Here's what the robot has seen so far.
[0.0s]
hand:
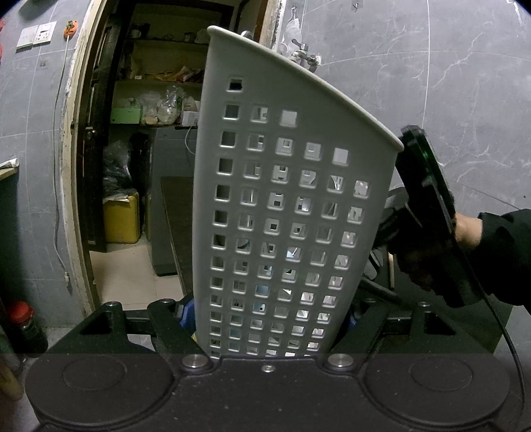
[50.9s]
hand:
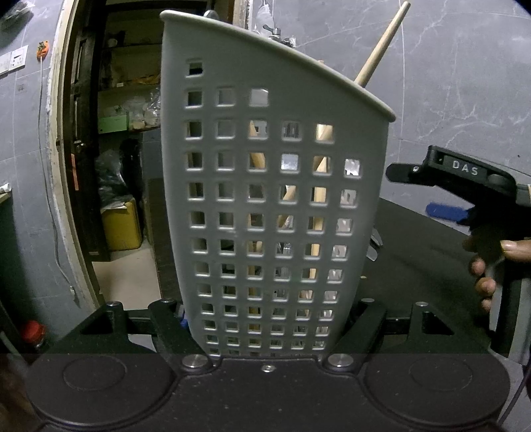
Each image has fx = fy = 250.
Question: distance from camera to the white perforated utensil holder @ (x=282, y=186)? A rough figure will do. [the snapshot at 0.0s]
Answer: It's about 8 centimetres away.

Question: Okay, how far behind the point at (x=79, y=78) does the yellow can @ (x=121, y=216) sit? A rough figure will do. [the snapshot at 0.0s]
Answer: My estimate is 94 centimetres.

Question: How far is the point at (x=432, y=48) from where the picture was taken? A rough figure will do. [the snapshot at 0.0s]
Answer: Its depth is about 35 centimetres.

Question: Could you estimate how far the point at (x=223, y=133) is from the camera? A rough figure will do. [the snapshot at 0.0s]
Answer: The point at (x=223, y=133) sits about 8 centimetres away.

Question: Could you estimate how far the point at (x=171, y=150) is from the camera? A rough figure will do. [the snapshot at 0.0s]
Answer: Its depth is about 115 centimetres.

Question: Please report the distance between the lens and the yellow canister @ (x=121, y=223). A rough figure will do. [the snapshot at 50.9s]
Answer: Estimated at 147 centimetres.

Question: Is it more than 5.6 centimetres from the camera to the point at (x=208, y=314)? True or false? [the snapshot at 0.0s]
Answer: true

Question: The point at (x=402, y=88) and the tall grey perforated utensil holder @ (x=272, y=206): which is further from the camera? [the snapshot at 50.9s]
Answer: The point at (x=402, y=88) sits farther back.

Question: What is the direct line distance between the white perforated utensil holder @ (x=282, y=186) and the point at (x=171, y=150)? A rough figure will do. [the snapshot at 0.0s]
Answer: I get 122 centimetres.

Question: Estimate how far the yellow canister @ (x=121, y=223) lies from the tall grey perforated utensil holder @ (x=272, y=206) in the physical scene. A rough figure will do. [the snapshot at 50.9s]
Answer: About 170 centimetres.

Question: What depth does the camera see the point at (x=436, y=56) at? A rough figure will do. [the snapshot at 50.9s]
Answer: Around 31 centimetres.

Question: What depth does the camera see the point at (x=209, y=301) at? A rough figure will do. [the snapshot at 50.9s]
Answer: Somewhere near 8 centimetres.

